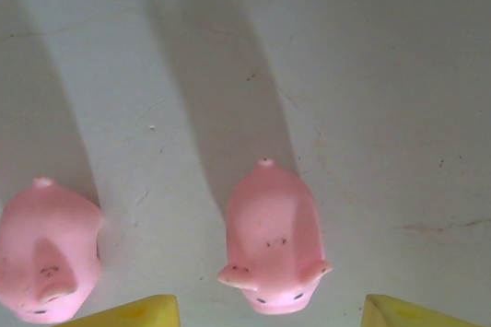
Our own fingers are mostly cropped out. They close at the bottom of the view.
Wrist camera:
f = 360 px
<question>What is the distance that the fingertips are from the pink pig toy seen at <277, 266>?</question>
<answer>around 1.5 centimetres</answer>
